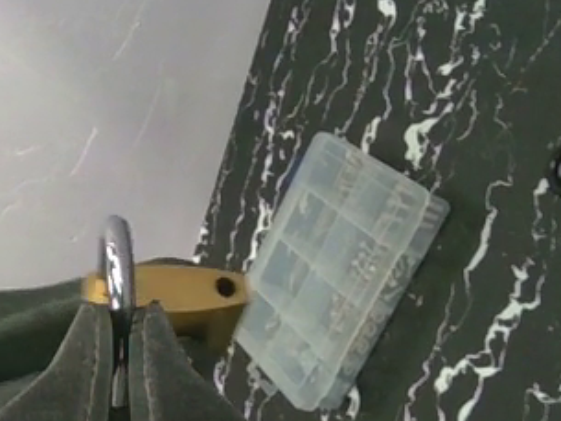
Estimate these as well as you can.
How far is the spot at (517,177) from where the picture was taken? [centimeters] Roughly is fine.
60 centimeters

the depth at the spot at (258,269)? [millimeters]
732 millimeters

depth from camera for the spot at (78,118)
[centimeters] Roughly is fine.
81 centimeters

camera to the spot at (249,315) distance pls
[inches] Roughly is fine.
29 inches

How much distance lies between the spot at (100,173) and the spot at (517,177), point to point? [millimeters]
426 millimeters

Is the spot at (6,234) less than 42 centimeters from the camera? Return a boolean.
false

